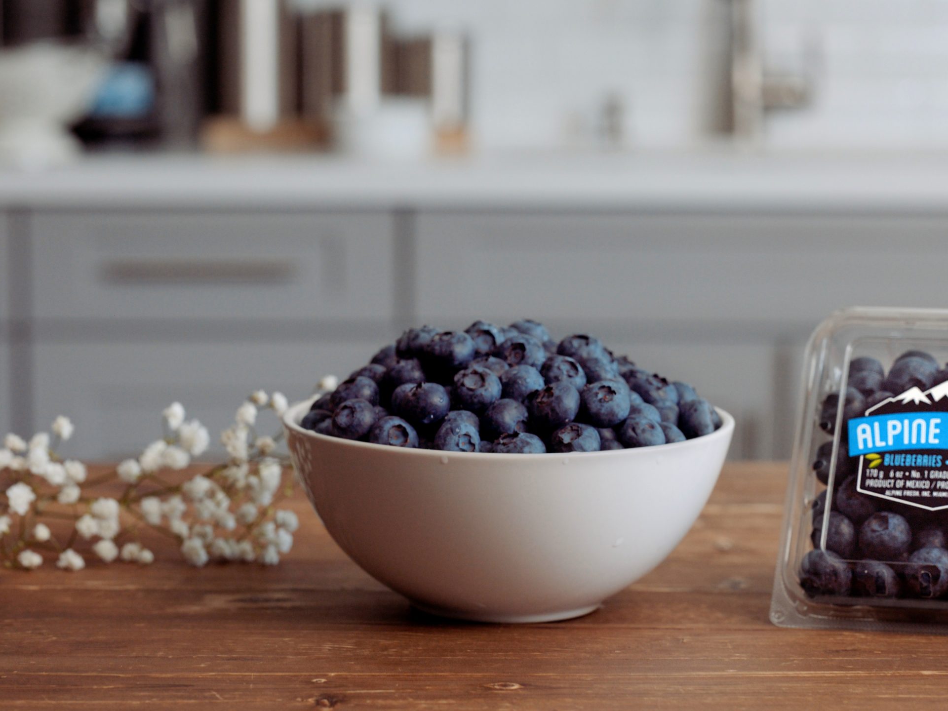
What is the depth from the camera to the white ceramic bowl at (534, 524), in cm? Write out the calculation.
Opposite edges: (288, 445), (727, 454)
Actual span across the view ≈ 15.0 cm
Span in pixels = √((727 − 288)² + (454 − 445)²) = 439 px
Focal length ≈ 2880 px
Depth = focal length × actual span / span in pixels = 2880 × 15.0 / 439 = 98.4 cm
